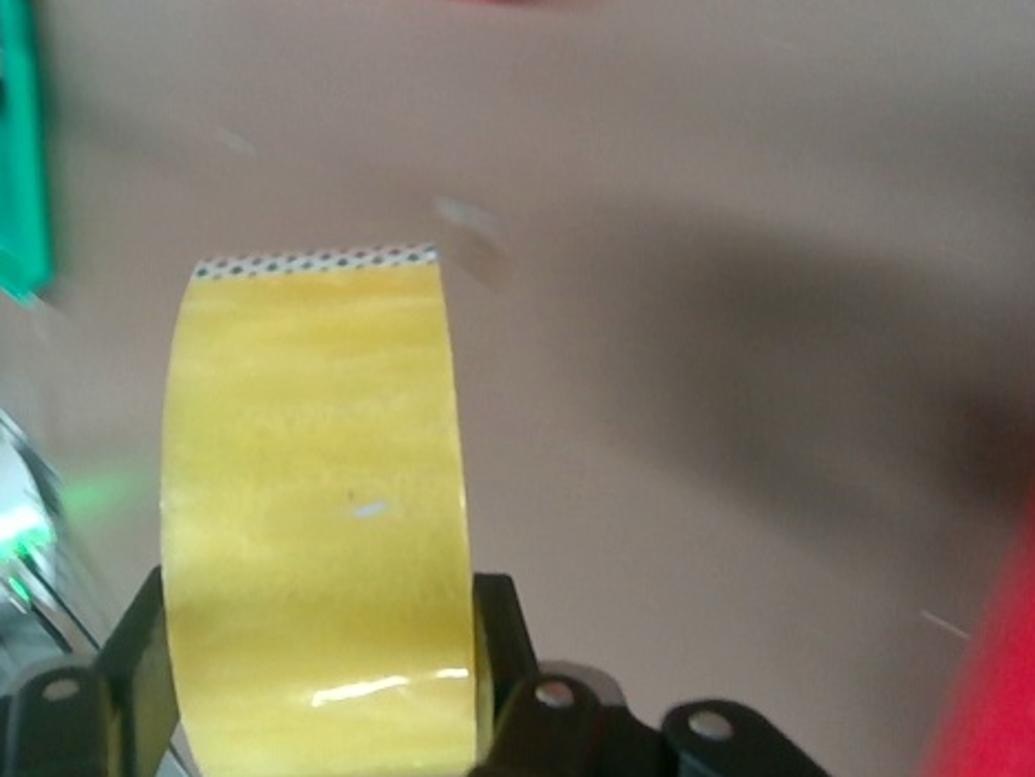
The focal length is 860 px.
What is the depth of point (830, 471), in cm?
34.5
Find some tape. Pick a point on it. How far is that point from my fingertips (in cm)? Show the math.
Where the fingertips would meet: pixel (337, 616), depth ≈ 16.4 cm
Tape: pixel (316, 566), depth ≈ 12.8 cm
Ahead = object depth - fingertip depth = 12.8 - 16.4 = -3.6 cm
Right of the fingertips ≈ -0.1 cm
Down from the fingertips ≈ -2.1 cm
Total distance = √(ahead² + right² + down²) = √((-3.6)² + (-0.1)² + (-2.1)²) = 4.2 cm
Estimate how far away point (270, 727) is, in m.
0.131
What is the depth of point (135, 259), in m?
0.736
